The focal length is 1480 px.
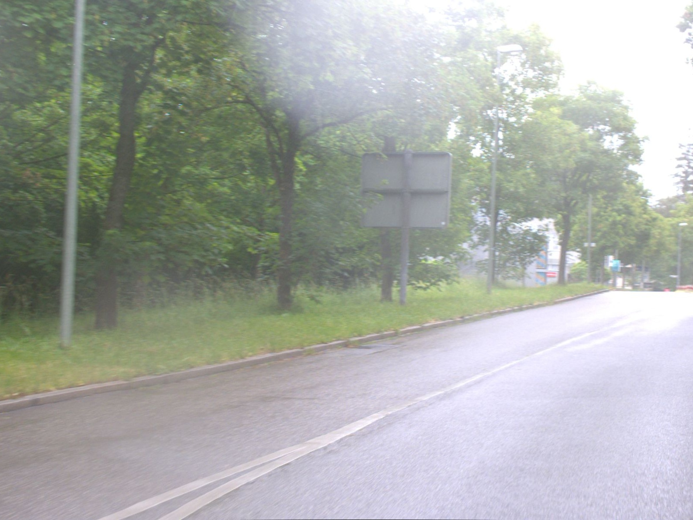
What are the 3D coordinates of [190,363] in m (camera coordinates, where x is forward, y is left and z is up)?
(18.92, 1.99, -1.31)

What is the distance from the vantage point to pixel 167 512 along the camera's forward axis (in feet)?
28.2

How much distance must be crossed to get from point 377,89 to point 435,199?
324cm

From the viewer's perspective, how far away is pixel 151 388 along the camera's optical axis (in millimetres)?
17020

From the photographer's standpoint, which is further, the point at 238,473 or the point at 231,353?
the point at 231,353

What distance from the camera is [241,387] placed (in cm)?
1752

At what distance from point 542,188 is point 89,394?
5255 cm

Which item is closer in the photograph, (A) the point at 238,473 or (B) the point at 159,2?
(A) the point at 238,473

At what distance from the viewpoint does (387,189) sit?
39.9 metres

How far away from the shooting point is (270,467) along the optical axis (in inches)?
405

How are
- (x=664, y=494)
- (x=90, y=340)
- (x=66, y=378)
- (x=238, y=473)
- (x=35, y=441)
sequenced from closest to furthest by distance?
1. (x=664, y=494)
2. (x=238, y=473)
3. (x=35, y=441)
4. (x=66, y=378)
5. (x=90, y=340)

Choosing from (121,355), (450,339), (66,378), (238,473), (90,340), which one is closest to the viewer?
(238,473)

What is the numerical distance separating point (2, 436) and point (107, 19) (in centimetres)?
1063

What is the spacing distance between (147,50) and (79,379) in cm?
699

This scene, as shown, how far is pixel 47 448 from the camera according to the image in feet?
37.9

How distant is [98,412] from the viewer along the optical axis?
563 inches

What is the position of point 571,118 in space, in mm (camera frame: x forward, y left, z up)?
(73611, -11157, 6982)

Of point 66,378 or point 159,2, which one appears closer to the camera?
point 66,378

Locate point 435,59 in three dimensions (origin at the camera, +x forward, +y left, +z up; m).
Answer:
(35.42, -2.12, 4.76)

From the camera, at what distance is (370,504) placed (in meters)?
8.81

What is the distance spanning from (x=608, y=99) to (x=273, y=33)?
164ft

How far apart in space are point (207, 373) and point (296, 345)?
4183mm

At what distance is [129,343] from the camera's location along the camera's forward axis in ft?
68.0
